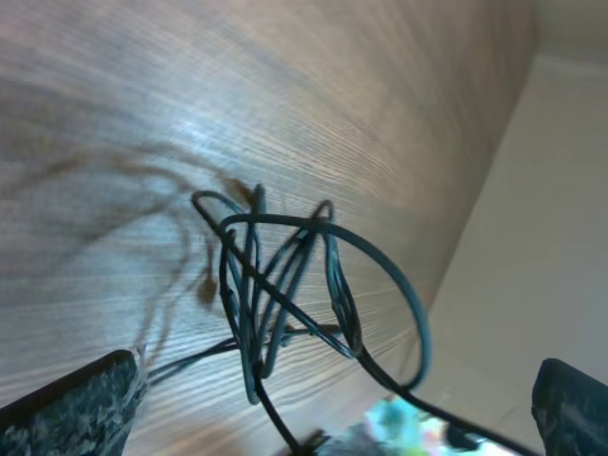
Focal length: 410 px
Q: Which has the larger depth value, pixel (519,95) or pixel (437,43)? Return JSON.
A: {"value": "pixel (519,95)"}
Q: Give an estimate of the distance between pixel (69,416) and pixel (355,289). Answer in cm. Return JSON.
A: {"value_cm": 42.4}
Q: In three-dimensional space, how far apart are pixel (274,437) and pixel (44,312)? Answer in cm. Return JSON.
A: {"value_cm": 33.8}
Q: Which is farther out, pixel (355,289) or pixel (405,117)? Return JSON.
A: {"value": "pixel (355,289)"}
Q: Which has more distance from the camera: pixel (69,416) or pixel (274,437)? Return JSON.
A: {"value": "pixel (274,437)"}
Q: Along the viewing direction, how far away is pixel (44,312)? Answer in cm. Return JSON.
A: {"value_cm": 19.5}
